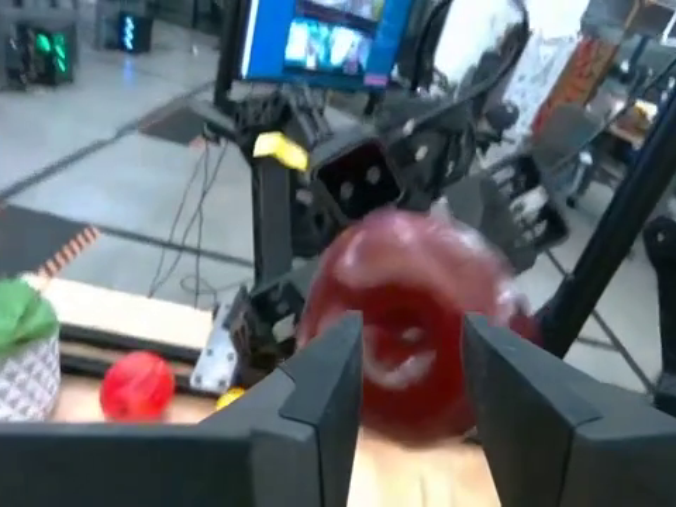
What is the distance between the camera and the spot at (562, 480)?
Approximately 59 mm.
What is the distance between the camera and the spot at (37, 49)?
Approximately 3938 mm.
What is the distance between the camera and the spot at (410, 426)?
Approximately 123 mm.
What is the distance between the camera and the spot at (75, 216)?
Approximately 2480 mm.
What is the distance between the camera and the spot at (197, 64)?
Approximately 5934 mm.
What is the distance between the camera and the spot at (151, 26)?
Approximately 5453 mm.
